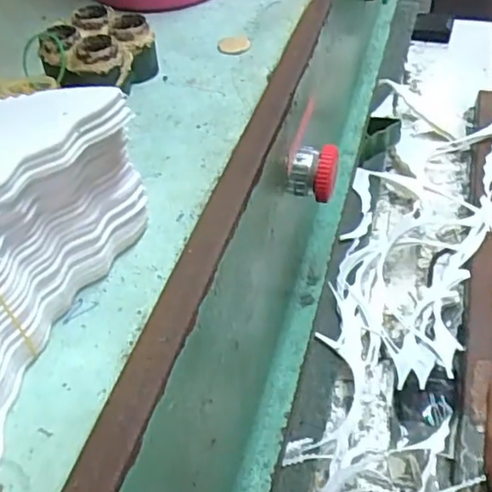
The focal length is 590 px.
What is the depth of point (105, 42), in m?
0.33
